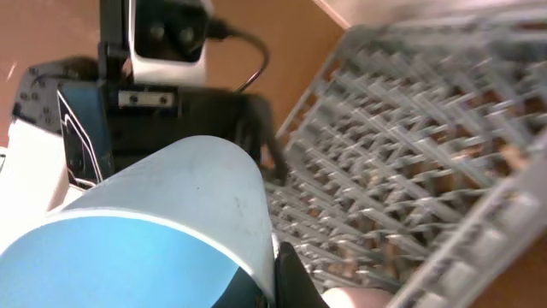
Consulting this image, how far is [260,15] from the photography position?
81.6cm

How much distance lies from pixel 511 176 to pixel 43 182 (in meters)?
0.425

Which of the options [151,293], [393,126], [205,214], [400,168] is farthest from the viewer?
[393,126]

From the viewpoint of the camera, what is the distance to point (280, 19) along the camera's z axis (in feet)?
2.729

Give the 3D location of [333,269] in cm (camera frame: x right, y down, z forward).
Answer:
(10.2, 18.9, 44.9)

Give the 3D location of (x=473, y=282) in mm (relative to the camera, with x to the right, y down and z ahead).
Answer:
(191, 122, 259)

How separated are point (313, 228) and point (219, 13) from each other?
0.644 m

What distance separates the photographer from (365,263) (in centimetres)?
40.7

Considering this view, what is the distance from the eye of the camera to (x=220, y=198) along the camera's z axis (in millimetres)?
82

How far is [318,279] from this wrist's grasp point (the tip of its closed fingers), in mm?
417

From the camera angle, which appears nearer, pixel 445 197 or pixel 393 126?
pixel 445 197

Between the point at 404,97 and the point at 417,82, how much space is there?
0.033 m

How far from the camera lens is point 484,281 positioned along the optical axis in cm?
26.0

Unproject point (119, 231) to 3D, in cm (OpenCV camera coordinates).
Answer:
(-6.2, 3.2, 11.2)

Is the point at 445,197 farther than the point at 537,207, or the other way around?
the point at 445,197

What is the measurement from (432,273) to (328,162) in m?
0.353

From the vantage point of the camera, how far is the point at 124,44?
18.5 cm

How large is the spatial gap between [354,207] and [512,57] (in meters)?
0.300

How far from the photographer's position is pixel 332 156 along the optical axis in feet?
1.947

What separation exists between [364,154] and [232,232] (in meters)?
0.481

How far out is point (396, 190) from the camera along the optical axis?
0.421 meters

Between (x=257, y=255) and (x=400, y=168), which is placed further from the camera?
(x=400, y=168)

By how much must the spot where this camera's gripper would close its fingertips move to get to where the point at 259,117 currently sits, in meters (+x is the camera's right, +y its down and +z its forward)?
(-0.008, -0.060, 0.107)

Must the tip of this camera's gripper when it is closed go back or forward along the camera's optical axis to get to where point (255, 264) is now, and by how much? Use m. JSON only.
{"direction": "back", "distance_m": 0.023}

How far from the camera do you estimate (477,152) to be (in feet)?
1.142

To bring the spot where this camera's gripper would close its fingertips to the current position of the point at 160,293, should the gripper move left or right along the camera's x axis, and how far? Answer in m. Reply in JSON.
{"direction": "left", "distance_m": 0.048}

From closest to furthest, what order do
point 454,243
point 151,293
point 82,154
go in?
1. point 151,293
2. point 82,154
3. point 454,243
